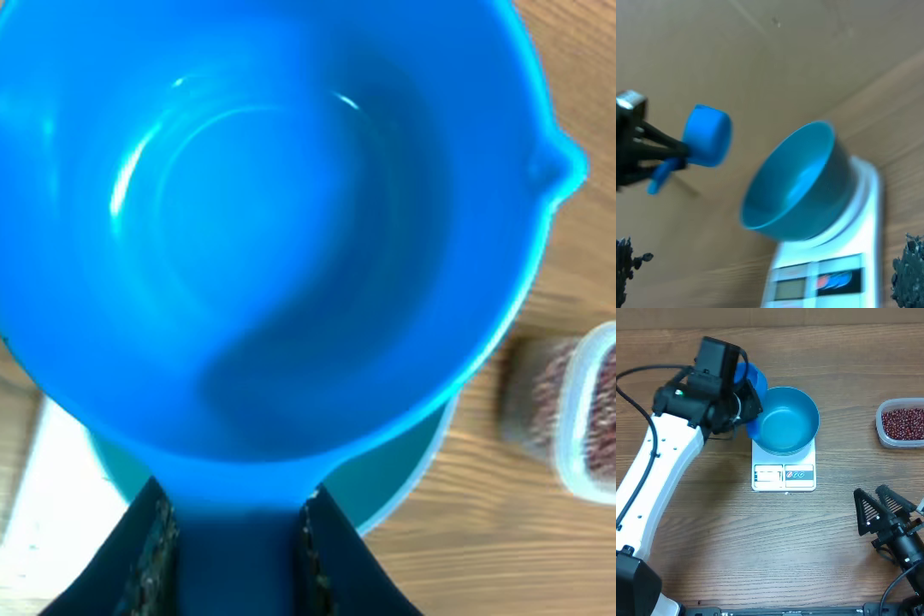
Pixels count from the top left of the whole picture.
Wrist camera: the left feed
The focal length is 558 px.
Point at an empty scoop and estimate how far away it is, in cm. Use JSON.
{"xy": [245, 222], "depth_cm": 12.1}
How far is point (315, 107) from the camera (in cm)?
11.5
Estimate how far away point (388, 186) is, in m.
0.12
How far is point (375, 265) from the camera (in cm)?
11.8
